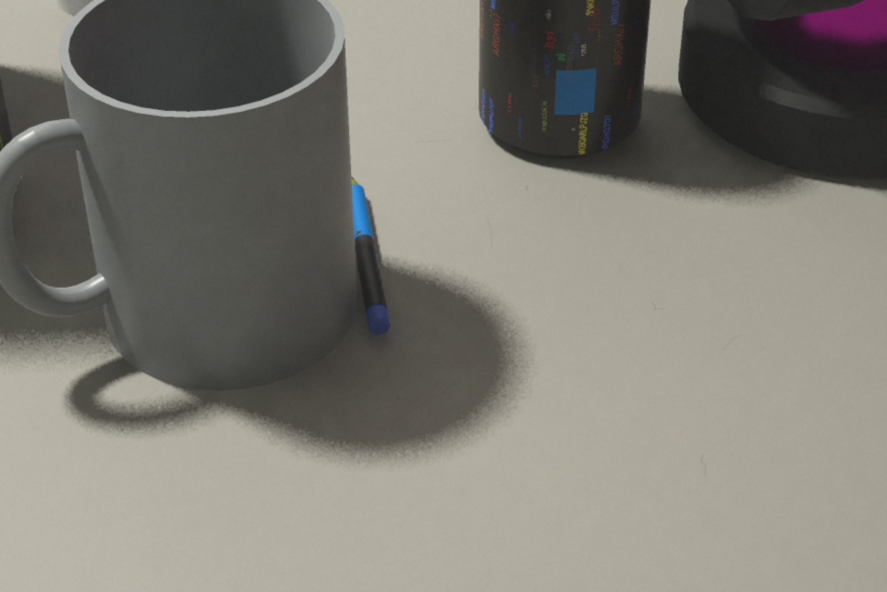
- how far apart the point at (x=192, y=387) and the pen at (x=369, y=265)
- 8.3 cm
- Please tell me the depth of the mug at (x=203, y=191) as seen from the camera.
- 52.8 cm
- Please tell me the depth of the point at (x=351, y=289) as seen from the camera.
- 60.0 cm
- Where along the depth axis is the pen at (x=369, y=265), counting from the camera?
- 62.2 cm
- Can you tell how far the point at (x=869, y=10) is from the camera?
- 65.4 cm
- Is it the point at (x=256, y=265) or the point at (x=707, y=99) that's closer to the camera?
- the point at (x=256, y=265)
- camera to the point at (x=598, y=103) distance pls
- 66.5 cm
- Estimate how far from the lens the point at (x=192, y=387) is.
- 58.3 cm
